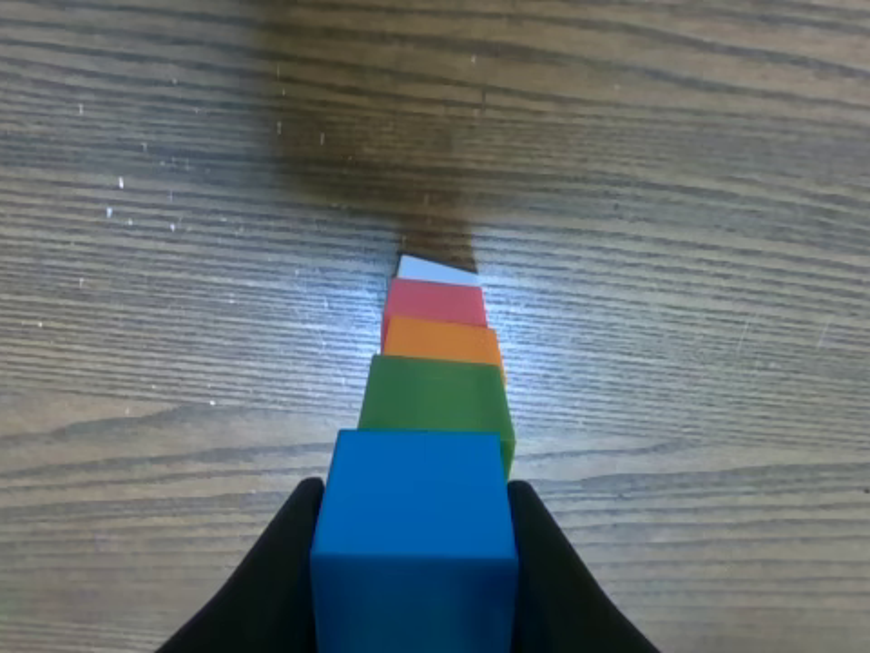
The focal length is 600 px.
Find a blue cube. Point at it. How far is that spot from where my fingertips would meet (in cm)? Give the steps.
Where the fingertips would meet: at (412, 515), depth ~ 9.9 cm
Blue cube: at (415, 552), depth ~ 7.6 cm
Ahead = object depth - fingertip depth = 7.6 - 9.9 = -2.3 cm
Right of the fingertips ~ 0.0 cm
Down from the fingertips ~ -0.2 cm
Total distance = sqrt(ahead**2 + right**2 + down**2) = sqrt((-2.3)**2 + 0.0**2 + (-0.2)**2) = 2.3 cm
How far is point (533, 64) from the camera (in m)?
0.166
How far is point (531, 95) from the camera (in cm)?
17.0
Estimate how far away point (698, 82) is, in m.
0.167
